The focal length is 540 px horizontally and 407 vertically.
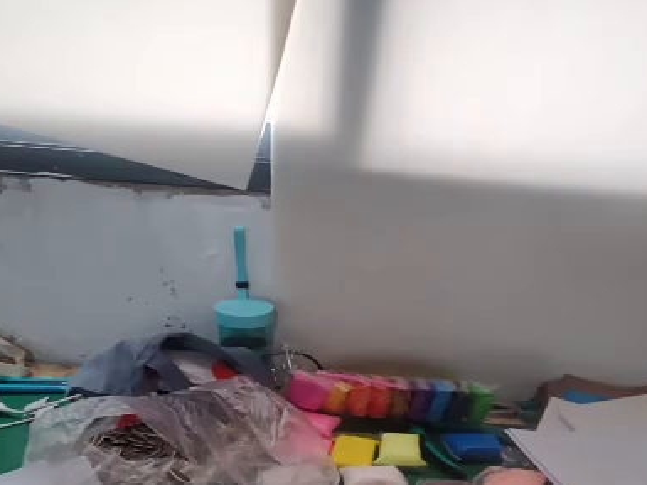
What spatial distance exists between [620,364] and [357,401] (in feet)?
1.164

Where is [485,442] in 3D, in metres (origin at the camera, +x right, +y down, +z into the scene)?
(0.192, 0.300, 0.567)

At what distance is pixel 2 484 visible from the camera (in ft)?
1.344

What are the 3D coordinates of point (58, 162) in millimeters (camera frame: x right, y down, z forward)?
(-300, -109, 684)

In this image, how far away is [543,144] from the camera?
0.610 m

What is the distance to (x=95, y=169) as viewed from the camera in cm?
67.8

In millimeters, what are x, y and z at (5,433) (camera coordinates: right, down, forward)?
(-379, 291, 578)

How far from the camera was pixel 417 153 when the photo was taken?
0.625 metres

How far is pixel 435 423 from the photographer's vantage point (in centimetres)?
60.8

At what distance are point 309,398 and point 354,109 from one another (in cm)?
40.7

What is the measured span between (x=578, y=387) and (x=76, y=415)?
60.7cm

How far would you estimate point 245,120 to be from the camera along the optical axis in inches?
25.09

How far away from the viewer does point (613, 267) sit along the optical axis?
0.638m

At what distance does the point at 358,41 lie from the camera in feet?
2.016

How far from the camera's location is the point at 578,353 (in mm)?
675
